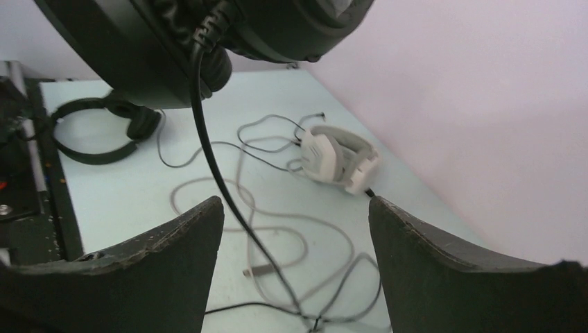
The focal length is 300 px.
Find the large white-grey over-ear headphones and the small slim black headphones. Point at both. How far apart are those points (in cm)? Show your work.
Large white-grey over-ear headphones: at (342, 159), depth ≈ 57.5 cm
Small slim black headphones: at (143, 117), depth ≈ 53.1 cm
Gap across the image ≈ 36.8 cm
Depth gap = 57.5 − 53.1 = 4.4 cm
Straight-line distance = √(gap across the image² + depth gap²) = √(36.8² + 4.4²) = 37.1 cm
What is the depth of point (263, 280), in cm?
45.7
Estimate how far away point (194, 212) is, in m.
0.119
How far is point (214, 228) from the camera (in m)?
0.134
